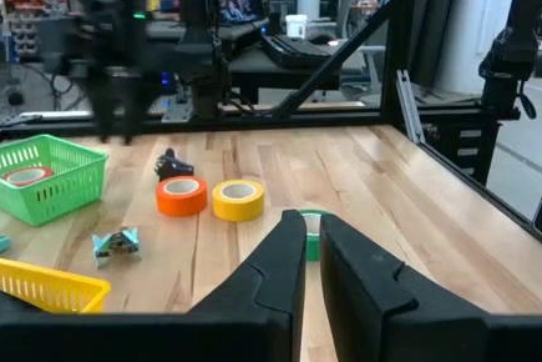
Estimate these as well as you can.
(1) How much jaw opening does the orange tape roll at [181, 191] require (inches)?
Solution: The orange tape roll at [181, 191]: about 2.3 inches.
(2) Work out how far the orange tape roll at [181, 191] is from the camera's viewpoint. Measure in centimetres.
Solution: About 50.2 centimetres.
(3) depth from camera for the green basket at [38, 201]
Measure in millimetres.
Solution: Estimated at 441 millimetres.
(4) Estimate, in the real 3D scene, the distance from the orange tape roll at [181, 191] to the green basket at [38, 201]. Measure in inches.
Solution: I get 6.2 inches.
